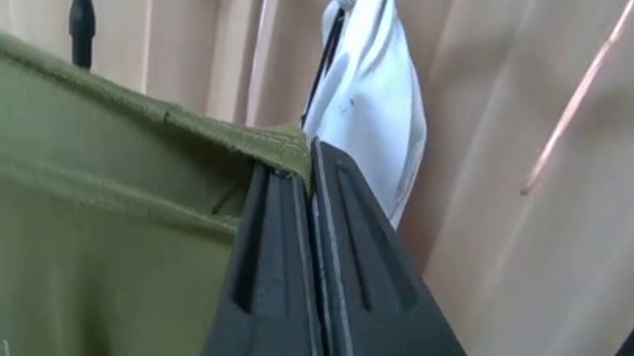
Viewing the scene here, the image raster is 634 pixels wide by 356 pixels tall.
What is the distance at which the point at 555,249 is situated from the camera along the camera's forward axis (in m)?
0.800

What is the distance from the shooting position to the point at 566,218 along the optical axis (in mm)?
772

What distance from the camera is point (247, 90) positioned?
86.1 centimetres

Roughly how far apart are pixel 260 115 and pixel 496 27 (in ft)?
1.274

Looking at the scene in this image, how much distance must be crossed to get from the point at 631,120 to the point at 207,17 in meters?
0.630

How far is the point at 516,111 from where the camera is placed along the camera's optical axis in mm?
730

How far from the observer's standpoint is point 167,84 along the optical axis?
868 millimetres

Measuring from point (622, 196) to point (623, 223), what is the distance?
42 millimetres

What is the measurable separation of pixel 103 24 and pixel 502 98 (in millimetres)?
697

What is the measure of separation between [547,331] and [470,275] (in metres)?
0.150

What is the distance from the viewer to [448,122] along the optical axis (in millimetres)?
764

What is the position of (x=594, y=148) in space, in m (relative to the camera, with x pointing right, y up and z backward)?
(0.374, 0.040, -0.722)

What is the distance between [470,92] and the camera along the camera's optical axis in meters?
0.738

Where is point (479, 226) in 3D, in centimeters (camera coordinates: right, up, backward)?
(25.4, -7.7, -82.6)

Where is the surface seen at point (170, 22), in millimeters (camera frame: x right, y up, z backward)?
(-246, 260, -820)

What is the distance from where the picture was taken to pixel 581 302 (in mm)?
819

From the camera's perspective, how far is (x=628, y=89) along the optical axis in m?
0.678

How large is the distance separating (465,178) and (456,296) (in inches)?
9.03
